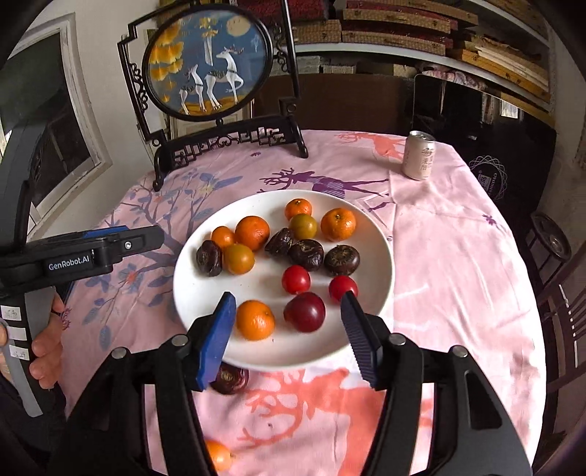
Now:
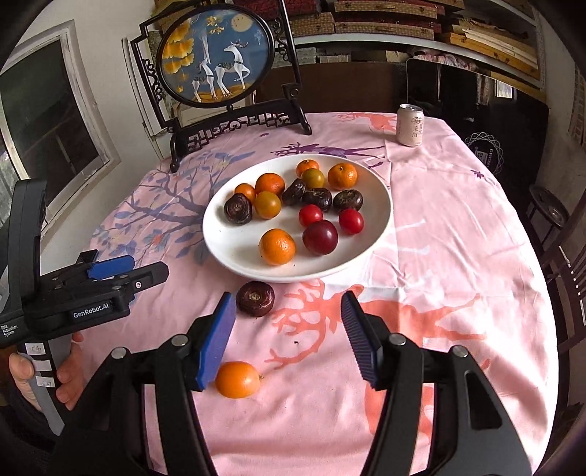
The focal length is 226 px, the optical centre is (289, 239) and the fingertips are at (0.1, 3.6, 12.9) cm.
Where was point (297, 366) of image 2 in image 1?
[270, 448]
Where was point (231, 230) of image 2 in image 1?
[204, 283]
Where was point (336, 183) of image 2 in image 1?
[330, 233]
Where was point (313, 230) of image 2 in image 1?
[295, 306]
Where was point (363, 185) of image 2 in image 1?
[361, 236]
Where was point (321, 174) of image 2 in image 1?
[313, 222]
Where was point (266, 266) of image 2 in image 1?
[240, 339]
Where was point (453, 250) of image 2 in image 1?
[455, 324]
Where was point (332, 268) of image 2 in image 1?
[314, 355]
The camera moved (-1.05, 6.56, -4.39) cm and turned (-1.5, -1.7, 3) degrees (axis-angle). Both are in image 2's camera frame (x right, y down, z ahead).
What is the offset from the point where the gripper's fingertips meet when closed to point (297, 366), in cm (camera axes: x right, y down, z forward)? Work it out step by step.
Match in image 1: (270, 448)
Lens distortion: too large to triangulate
Depth by eye ≈ 18.2 cm
Right of the camera ≈ 0.7 cm
Down from the camera ≈ 11.6 cm
Offset = (right, down, depth) - fingertips = (0.7, 11.6, 18.2) - (0.1, 3.6, 12.9) = (0.6, 8.0, 5.3) cm
Between the fingers? no
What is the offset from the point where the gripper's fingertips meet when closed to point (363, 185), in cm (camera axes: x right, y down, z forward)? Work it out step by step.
Match in image 1: (361, 236)
Lens distortion: too large to triangulate
Depth by eye ≈ 31.3 cm
Right of the camera ≈ 10.8 cm
Down from the camera ≈ -8.0 cm
Offset = (right, down, depth) - fingertips = (10.8, -8.0, 31.3) - (0.1, 3.6, 12.9) = (10.7, -11.6, 18.4) cm
Between the fingers? no
